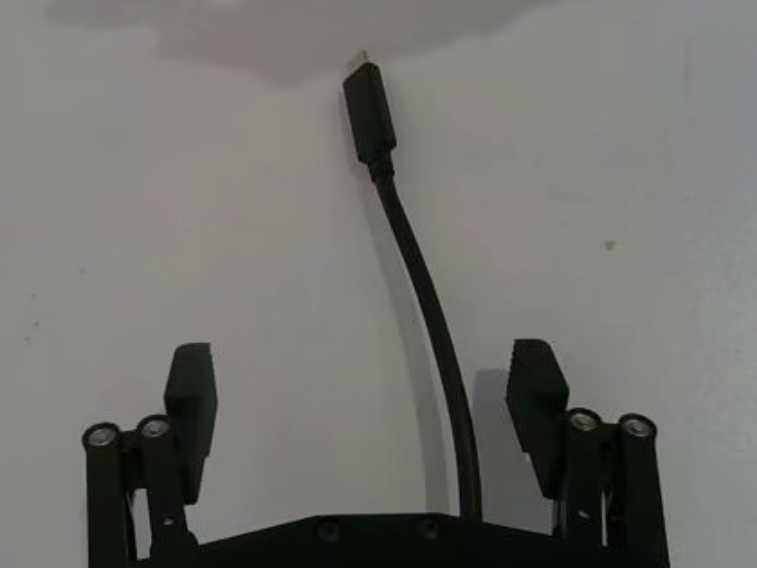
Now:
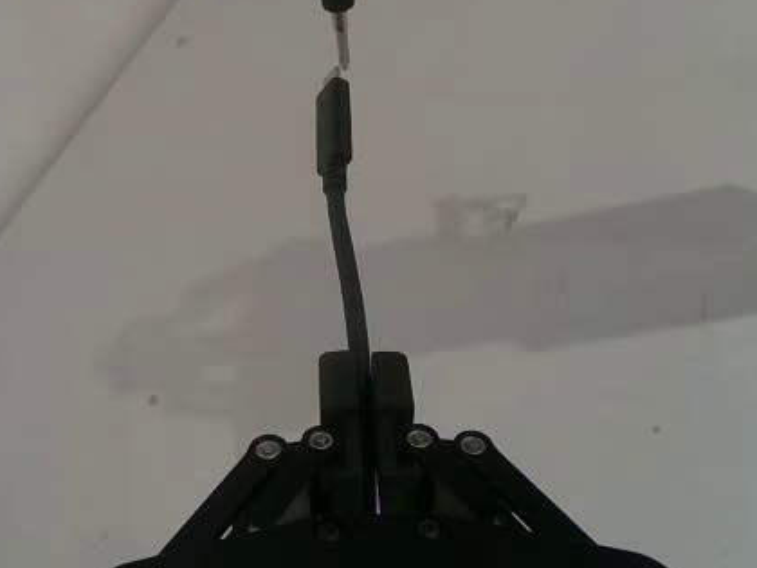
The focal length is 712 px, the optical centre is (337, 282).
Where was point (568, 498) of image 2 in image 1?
[481, 337]
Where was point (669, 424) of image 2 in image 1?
[627, 231]
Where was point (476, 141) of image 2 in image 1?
out of view
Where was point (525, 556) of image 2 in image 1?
on the gripper
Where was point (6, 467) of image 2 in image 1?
out of view
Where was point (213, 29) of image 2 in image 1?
out of view
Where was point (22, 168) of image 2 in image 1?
out of view
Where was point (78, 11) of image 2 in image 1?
out of view
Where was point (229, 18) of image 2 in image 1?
out of view
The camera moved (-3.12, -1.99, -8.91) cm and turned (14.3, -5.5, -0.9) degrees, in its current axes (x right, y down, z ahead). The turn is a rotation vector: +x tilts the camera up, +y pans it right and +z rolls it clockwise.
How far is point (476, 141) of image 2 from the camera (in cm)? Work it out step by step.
Same point in image 1: out of view, so can't triangulate
Depth ≈ 37.2 cm
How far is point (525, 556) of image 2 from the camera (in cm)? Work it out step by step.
Same point in image 1: it moves with the camera, so can't triangulate
Depth ≈ 10.9 cm
